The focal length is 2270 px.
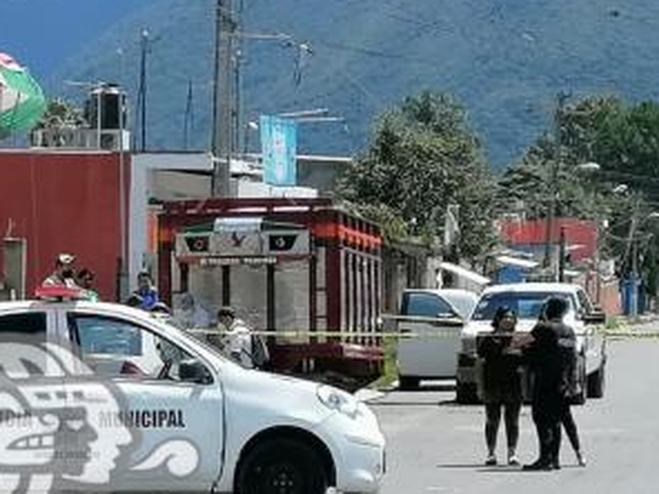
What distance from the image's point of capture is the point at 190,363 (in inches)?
607

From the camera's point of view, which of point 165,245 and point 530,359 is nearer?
point 530,359

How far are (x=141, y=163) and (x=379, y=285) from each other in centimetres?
979

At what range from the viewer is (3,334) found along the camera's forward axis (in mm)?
15286

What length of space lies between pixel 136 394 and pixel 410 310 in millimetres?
26931

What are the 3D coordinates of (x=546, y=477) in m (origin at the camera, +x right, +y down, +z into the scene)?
(1.97, 2.10, 20.69)

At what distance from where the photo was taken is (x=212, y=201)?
35004mm

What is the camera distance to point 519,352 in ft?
75.3

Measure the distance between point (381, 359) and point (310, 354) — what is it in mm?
2964

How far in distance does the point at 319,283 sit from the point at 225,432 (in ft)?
64.4

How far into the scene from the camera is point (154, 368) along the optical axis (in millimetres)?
15414

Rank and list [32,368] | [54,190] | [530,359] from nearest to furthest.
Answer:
1. [32,368]
2. [530,359]
3. [54,190]

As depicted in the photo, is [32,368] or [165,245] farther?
[165,245]

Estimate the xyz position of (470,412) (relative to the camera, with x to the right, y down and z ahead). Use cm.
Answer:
(205, 241, 3298)

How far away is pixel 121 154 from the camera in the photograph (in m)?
48.5

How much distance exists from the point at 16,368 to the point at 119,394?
717 mm

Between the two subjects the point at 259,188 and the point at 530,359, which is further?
the point at 259,188

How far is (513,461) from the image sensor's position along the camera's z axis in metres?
22.5

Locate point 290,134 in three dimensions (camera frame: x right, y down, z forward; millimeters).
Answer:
(-1120, -3215, 65141)

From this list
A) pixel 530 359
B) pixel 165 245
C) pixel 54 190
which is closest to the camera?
pixel 530 359

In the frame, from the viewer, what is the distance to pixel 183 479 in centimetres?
1536

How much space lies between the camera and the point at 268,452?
50.6ft

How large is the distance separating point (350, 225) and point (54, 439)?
21.5 metres
